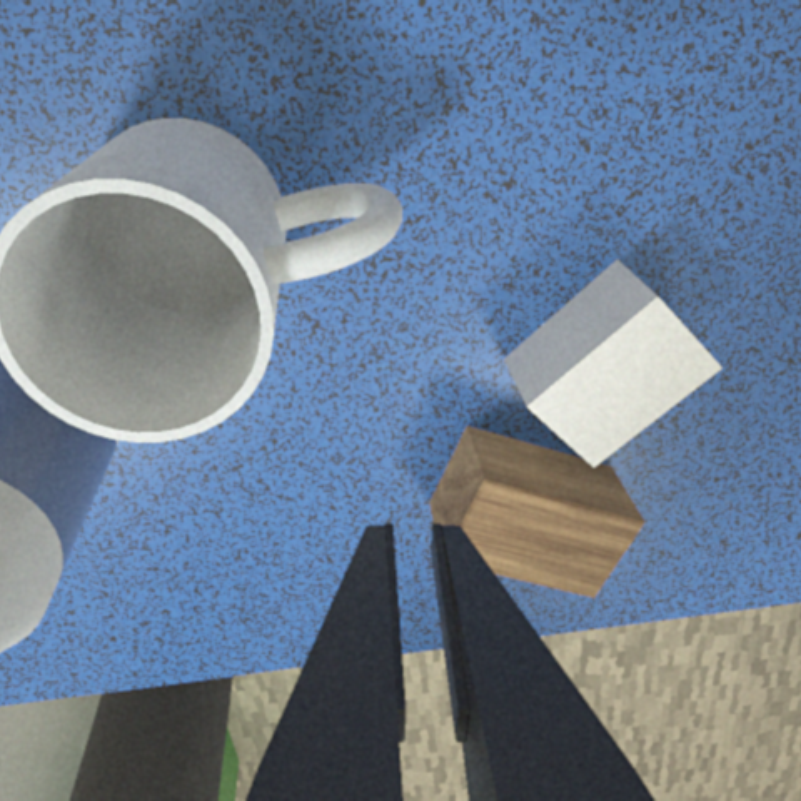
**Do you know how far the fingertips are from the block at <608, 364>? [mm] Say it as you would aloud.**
one hundred forty millimetres

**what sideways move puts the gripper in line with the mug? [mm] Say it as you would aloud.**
seventy-eight millimetres left

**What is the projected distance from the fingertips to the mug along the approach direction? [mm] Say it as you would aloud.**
one hundred forty-two millimetres

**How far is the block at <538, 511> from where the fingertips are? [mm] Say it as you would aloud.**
one hundred fifty-two millimetres

